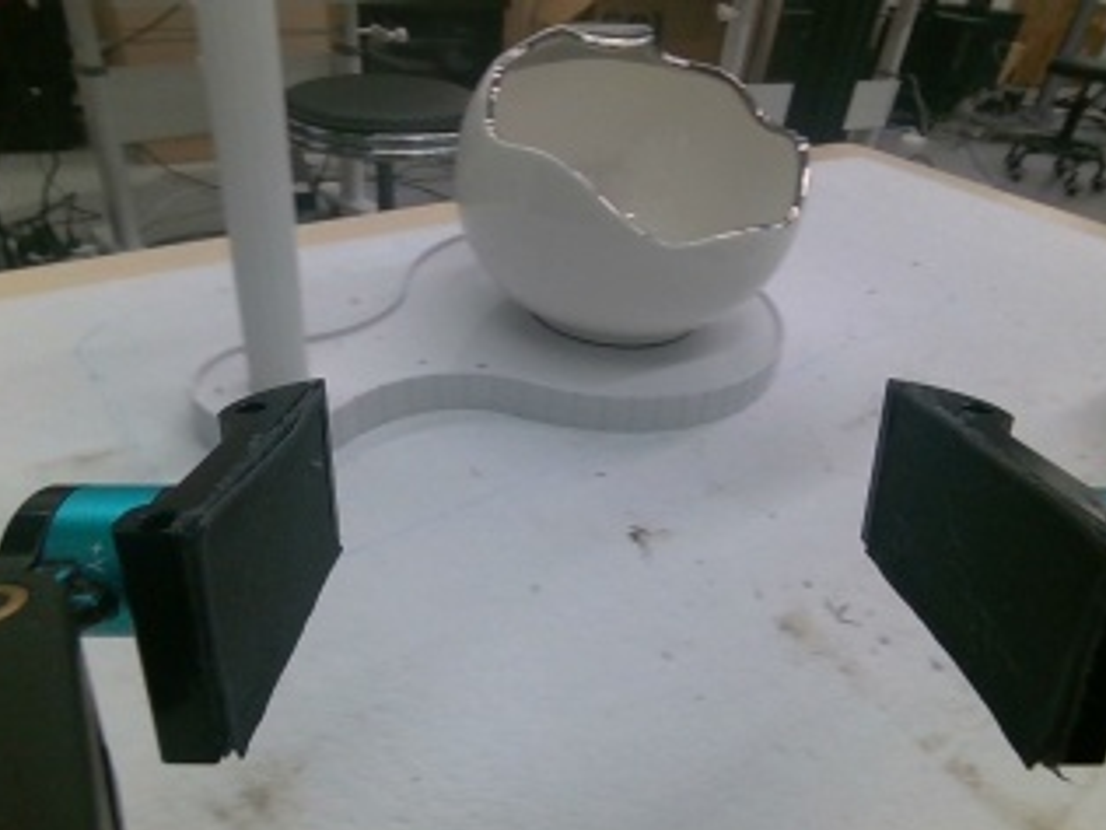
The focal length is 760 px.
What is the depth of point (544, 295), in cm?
28.1
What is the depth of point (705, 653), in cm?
20.2
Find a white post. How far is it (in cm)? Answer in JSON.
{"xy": [250, 148], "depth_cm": 21.5}
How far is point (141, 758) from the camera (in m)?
0.164
